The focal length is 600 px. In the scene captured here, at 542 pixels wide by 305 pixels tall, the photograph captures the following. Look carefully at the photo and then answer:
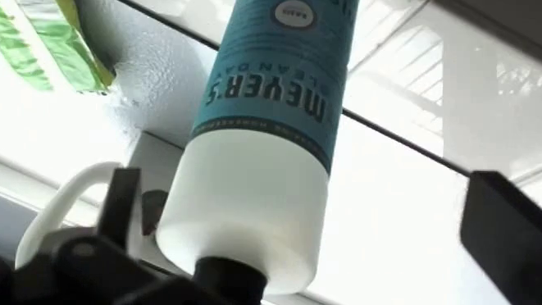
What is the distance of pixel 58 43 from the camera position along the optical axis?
0.38 meters

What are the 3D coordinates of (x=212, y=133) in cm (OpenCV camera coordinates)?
(-2.2, -0.7, 22.4)

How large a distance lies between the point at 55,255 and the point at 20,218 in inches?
23.18

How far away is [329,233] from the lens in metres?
0.58

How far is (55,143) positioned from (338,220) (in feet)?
0.88

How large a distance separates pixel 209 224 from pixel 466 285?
1.512ft

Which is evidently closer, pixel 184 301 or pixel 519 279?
pixel 184 301

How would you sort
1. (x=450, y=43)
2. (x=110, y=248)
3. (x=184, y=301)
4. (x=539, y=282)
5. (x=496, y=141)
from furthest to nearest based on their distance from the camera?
(x=496, y=141) → (x=450, y=43) → (x=539, y=282) → (x=110, y=248) → (x=184, y=301)

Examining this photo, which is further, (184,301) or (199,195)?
(199,195)

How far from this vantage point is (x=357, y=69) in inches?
15.18

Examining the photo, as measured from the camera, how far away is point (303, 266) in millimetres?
204

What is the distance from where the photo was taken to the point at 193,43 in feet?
1.28

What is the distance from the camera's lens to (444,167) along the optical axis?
0.45 meters

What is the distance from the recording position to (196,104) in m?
0.44

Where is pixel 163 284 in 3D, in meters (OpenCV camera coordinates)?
(-0.017, 0.021, 0.096)

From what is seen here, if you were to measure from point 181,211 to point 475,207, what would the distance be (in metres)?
0.09

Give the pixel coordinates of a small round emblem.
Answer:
[294, 13]

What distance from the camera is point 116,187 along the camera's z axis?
0.458 feet
